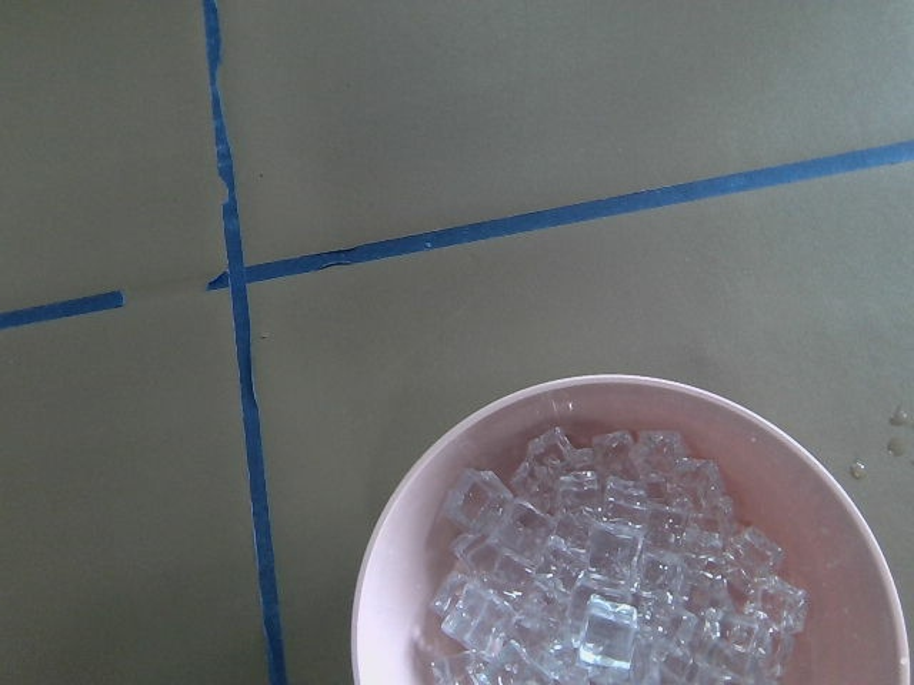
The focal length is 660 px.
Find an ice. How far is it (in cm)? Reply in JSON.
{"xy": [610, 624], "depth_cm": 29.5}
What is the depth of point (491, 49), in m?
0.381
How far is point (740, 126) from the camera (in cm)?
35.8
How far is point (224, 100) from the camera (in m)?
0.399
